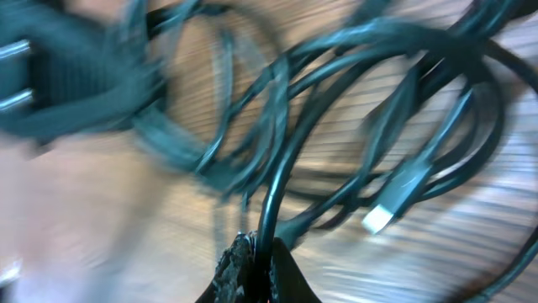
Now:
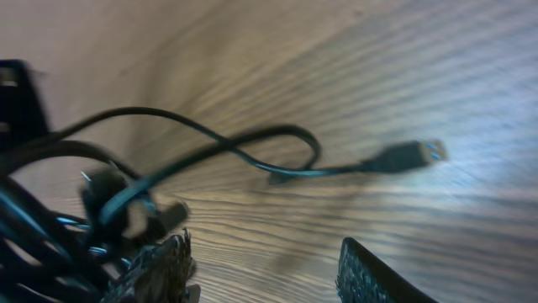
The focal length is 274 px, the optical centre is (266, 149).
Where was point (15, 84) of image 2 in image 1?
moved
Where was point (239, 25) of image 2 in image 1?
out of view
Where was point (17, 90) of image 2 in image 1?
moved
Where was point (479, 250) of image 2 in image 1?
[498, 240]
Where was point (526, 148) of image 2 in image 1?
out of view
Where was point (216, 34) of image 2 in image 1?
out of view
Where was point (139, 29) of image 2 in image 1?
out of view
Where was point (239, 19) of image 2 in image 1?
out of view
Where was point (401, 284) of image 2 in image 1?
on the gripper
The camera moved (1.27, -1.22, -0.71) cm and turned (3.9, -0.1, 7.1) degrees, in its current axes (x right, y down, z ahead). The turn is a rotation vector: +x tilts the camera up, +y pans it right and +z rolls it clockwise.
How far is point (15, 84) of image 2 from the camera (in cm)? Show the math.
In image 1: it moved, so can't triangulate
Estimated depth ~ 19.5 cm
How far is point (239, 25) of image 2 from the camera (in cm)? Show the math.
In image 1: out of view, so can't triangulate
Estimated depth ~ 28.2 cm
